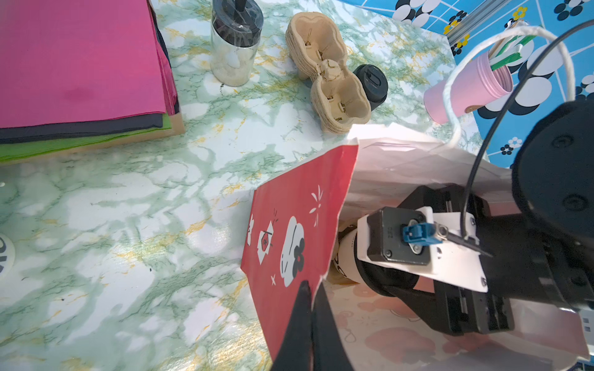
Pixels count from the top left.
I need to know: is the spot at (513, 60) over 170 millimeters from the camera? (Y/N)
Y

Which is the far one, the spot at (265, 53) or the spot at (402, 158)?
the spot at (265, 53)

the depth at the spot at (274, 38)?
414 millimeters

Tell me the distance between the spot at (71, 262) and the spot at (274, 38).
433 millimeters

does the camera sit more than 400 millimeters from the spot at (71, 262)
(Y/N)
N

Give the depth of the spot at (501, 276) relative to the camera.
142 millimeters

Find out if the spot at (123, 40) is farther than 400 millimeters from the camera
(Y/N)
N

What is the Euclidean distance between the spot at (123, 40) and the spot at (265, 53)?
213 millimeters

